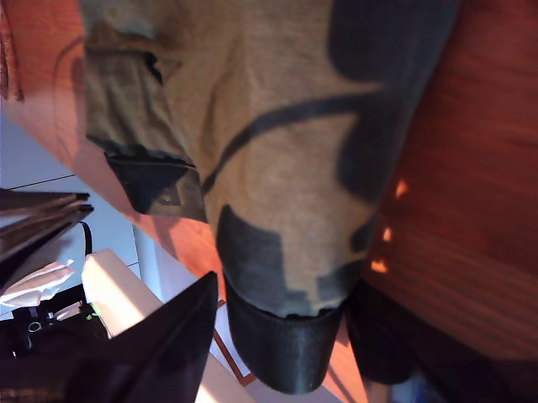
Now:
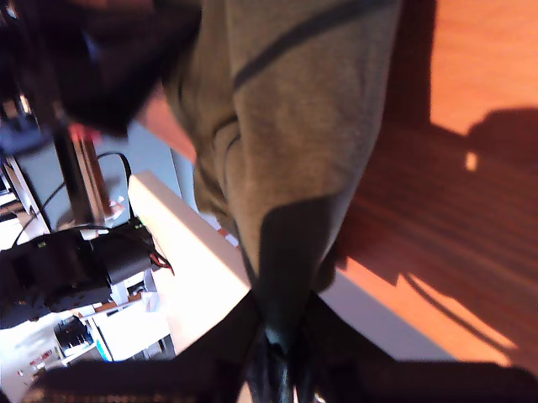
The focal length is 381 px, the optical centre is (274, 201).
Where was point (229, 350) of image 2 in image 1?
on the gripper
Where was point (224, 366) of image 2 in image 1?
on the gripper
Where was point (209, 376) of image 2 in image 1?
on the gripper
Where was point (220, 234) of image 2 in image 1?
hidden
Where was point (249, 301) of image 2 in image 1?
on the gripper
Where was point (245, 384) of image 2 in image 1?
on the gripper
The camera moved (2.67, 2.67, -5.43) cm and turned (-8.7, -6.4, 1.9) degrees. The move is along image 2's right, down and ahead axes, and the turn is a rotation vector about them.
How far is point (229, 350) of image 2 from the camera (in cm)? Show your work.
Same point in image 1: it moves with the camera, so can't triangulate
Estimated depth ≈ 8.1 cm
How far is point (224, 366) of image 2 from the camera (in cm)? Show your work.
Same point in image 1: it moves with the camera, so can't triangulate
Estimated depth ≈ 6.1 cm
